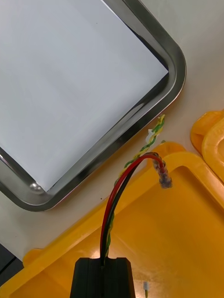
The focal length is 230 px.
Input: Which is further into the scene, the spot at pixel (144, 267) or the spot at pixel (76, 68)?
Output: the spot at pixel (144, 267)
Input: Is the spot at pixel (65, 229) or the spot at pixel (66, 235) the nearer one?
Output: the spot at pixel (66, 235)
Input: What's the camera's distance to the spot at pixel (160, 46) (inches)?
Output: ~8.9 inches
